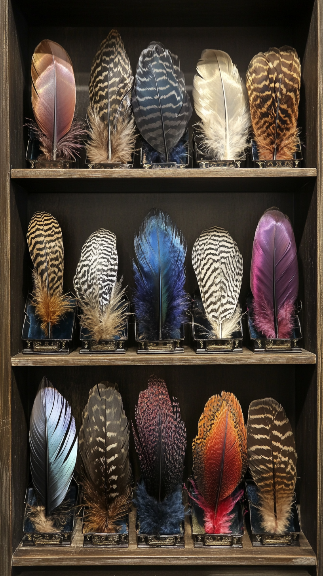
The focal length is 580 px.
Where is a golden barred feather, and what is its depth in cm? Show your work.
Pixel: (272, 462)
Opposite edges: (265, 398), (279, 533)
Apparent size = sqrt((279 - 265)^2 + (533 - 398)^2) = 136 px
Real size: about 15.7 cm
Depth = focal length * real size / apparent size = 580 * 15.7 / 136 = 67.0 cm
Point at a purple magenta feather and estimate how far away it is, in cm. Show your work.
Pixel: (274, 276)
Opposite edges: (274, 208), (274, 337)
Apparent size = 337 - 208 = 129 px
Real size: about 15.0 cm
Depth = focal length * real size / apparent size = 580 * 15.0 / 129 = 67.4 cm
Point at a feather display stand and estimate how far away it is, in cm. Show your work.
Pixel: (159, 467)
Opposite edges: (157, 378), (161, 545)
Apparent size = sqrt((161 - 157)^2 + (545 - 378)^2) = 167 px
Real size: about 19.1 cm
Depth = focal length * real size / apparent size = 580 * 19.1 / 167 = 66.3 cm
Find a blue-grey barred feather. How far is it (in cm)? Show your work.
Pixel: (51, 446)
Opposite edges: (44, 376), (50, 512)
Apparent size = sqrt((50 - 44)^2 + (512 - 376)^2) = 136 px
Real size: about 15.8 cm
Depth = focal length * real size / apparent size = 580 * 15.8 / 136 = 67.4 cm
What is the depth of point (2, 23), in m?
0.64
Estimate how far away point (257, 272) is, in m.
0.68
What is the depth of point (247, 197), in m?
0.75
